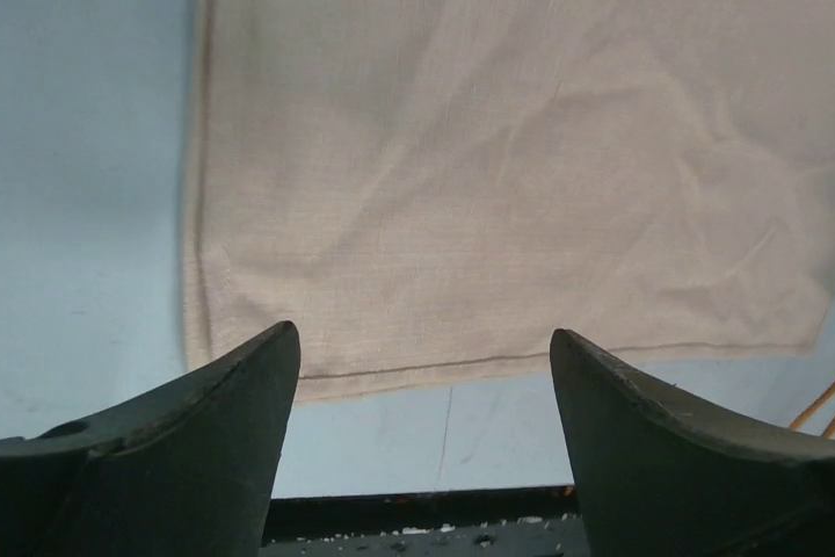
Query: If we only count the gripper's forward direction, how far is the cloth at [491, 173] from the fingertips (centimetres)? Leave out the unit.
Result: 8.6
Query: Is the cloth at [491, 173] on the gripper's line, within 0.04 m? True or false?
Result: true
